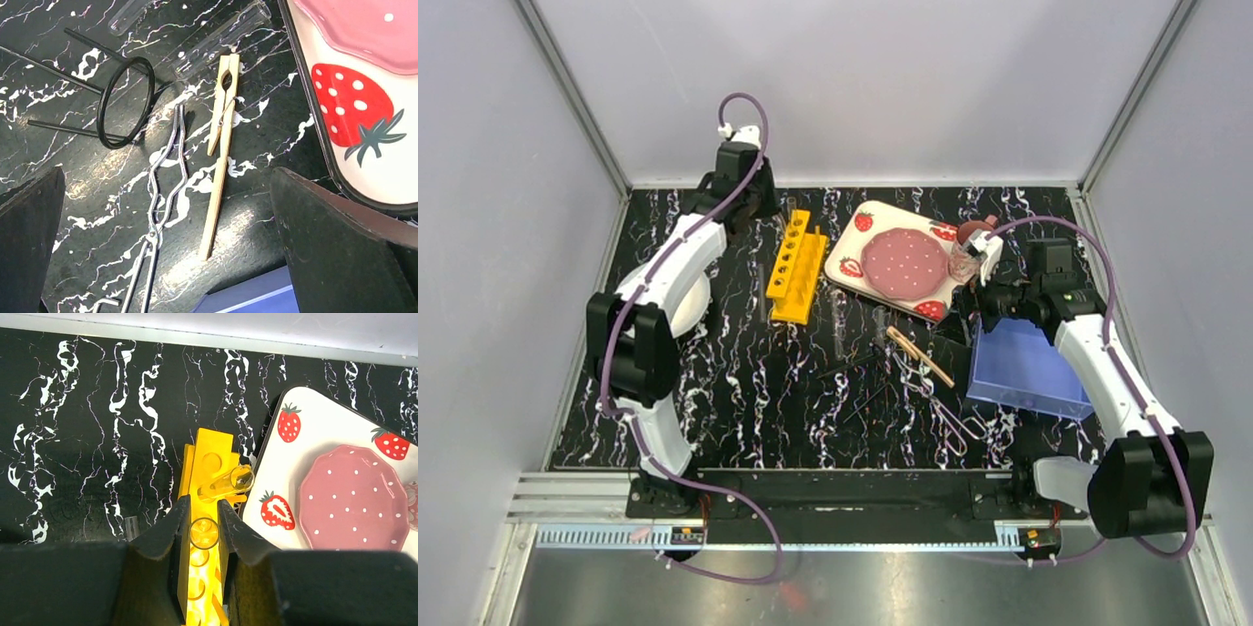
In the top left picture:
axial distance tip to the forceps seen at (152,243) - 5 centimetres
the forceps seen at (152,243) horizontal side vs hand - left
